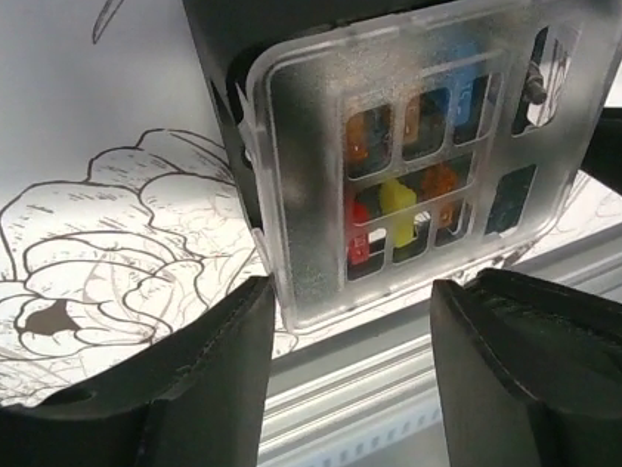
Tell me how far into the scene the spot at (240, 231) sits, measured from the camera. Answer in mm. 178 millimetres
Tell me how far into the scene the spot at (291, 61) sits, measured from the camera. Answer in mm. 93 millimetres
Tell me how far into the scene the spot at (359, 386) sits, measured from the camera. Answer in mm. 300 millimetres
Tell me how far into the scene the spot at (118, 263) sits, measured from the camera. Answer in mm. 168 millimetres
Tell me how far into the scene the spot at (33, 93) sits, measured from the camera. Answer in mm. 122 millimetres
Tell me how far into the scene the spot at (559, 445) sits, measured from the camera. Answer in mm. 53 millimetres
